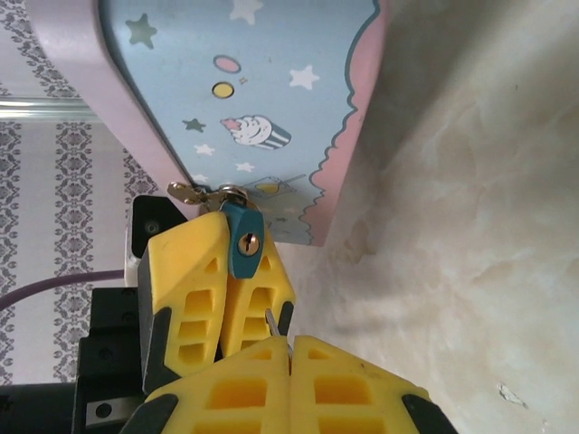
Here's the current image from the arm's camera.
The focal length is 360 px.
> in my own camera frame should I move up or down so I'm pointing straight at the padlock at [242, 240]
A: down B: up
B: up
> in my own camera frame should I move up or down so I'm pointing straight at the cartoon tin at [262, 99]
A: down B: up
B: up
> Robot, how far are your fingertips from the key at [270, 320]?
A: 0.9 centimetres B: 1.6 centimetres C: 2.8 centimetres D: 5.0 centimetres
D: 5.0 centimetres
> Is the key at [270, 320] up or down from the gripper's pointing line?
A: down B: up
A: down
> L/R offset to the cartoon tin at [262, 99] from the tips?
0.7 centimetres to the left
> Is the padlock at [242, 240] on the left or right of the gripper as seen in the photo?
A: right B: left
B: left
